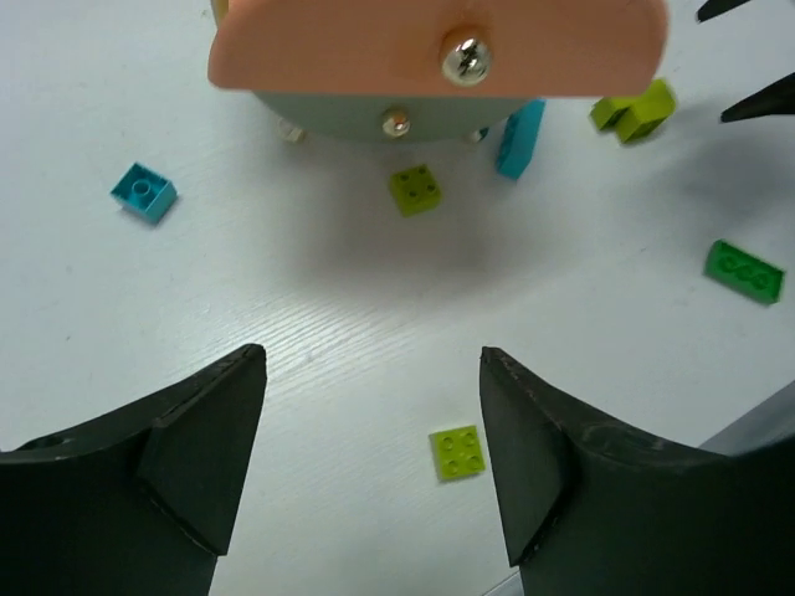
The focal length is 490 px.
Operator: Sideways distance, fingertips to the lime brick located at [456, 447]?
Robot: right by 53 millimeters
Operator: How far must the arm move sideways so the gripper is aligned with the small teal brick located at [144, 193]?
Robot: left by 182 millimeters
